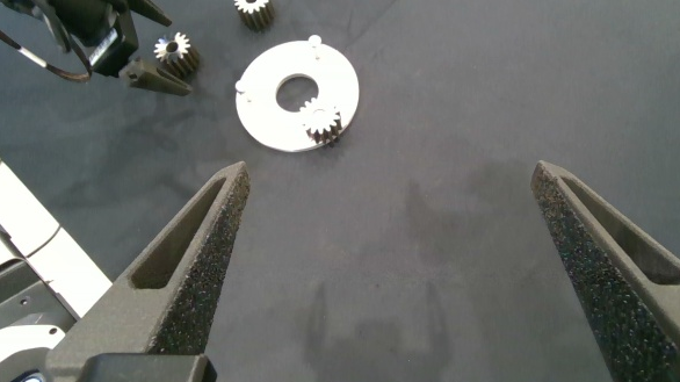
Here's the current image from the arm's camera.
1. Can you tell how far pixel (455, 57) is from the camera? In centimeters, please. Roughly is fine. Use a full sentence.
Pixel (455, 57) lies at roughly 42 cm from the camera.
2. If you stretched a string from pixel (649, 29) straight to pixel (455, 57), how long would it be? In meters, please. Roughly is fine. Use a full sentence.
From pixel (649, 29) to pixel (455, 57) it is 0.22 m.
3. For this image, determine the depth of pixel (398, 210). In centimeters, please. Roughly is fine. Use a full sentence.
Pixel (398, 210) is at a depth of 38 cm.
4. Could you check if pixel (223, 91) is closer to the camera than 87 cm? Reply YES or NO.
YES
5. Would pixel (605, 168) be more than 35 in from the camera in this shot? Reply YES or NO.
NO
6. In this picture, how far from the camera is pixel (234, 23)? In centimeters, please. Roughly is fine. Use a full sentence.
The depth of pixel (234, 23) is 47 cm.
